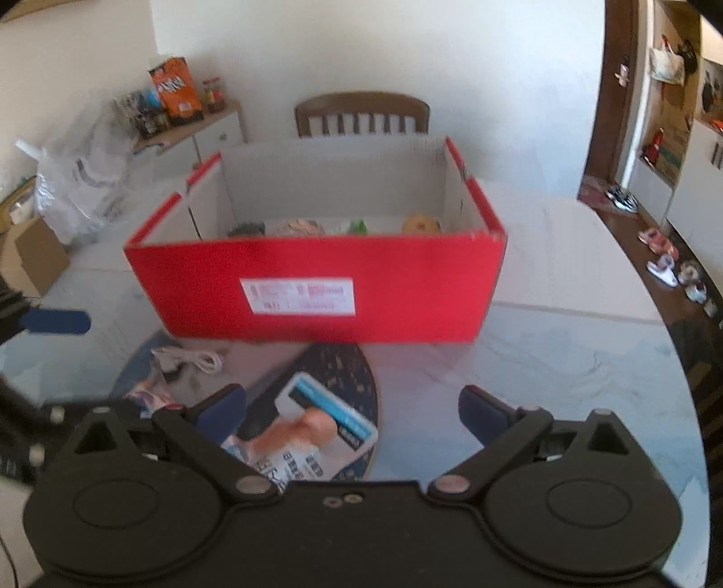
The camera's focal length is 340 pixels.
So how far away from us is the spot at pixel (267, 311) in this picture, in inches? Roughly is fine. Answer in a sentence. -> The spot at pixel (267, 311) appears at a camera distance of 10 in.
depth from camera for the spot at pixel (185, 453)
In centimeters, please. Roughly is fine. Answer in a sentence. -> Relative to the camera, the spot at pixel (185, 453) sits at a depth of 6 cm.
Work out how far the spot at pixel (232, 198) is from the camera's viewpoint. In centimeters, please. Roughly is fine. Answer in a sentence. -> Looking through the camera, the spot at pixel (232, 198) is about 40 cm away.
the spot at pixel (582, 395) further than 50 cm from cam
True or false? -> false
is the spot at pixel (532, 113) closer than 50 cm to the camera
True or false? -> false
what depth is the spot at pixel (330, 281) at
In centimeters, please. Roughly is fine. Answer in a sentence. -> Measured from the camera, the spot at pixel (330, 281) is 22 cm away.
